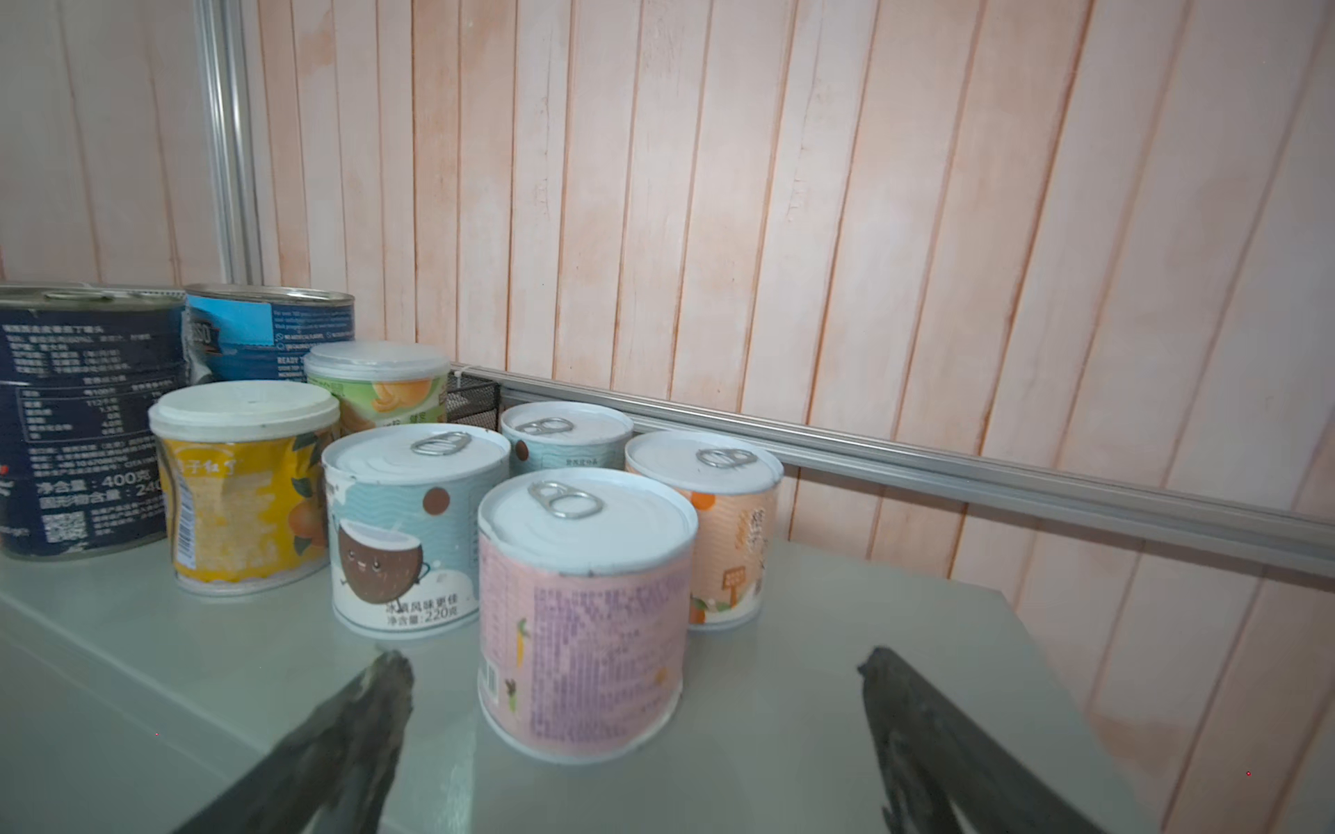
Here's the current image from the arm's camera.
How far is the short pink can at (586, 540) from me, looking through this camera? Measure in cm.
14.2 cm
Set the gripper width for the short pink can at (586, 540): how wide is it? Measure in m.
0.065 m
